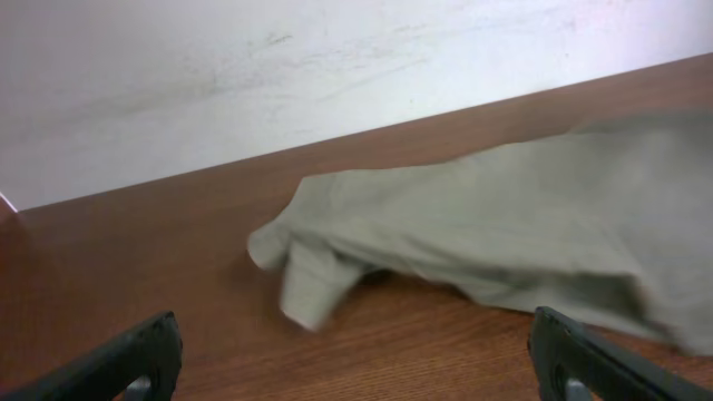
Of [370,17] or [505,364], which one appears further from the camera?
[370,17]

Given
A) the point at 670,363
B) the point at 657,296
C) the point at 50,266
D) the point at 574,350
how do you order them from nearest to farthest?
the point at 574,350 → the point at 670,363 → the point at 657,296 → the point at 50,266

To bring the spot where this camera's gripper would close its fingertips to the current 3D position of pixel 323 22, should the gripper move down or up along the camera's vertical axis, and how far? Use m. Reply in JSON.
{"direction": "up", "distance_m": 0.295}

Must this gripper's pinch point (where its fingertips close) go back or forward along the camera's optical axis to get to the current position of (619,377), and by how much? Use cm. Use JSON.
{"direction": "back", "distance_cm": 3.2}

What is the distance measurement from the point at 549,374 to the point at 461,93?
57.9 centimetres

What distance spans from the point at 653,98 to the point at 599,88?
8.1cm

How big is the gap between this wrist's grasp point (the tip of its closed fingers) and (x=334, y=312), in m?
0.222

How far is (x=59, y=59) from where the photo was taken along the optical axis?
511 mm

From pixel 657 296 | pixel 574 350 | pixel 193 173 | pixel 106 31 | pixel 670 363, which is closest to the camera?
pixel 574 350

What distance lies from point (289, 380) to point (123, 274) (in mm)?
269

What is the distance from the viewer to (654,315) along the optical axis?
24.0 centimetres

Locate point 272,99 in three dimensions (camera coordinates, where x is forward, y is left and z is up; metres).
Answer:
(0.575, 0.137, 0.162)

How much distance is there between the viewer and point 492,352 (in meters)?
0.250

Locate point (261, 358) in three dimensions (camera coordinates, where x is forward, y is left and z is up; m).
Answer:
(0.284, 0.076, -0.123)

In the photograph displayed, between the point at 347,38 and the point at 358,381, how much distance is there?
0.470 m

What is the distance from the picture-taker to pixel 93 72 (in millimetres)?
525

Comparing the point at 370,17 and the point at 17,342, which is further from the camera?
the point at 370,17

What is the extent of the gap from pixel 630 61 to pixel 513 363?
619 mm

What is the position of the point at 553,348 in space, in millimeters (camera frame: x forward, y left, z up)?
(84, -46, -34)

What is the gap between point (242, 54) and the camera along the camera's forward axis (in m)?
0.536

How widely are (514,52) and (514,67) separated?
0.023m

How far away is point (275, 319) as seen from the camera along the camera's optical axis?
31.4 cm

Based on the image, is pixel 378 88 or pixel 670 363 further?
pixel 378 88

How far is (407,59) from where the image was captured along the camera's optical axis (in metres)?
0.566

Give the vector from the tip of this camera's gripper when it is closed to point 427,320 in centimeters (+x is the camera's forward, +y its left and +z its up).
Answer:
(18.7, -5.5, -5.9)

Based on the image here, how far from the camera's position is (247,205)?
1.597ft

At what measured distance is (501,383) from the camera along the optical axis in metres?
0.231
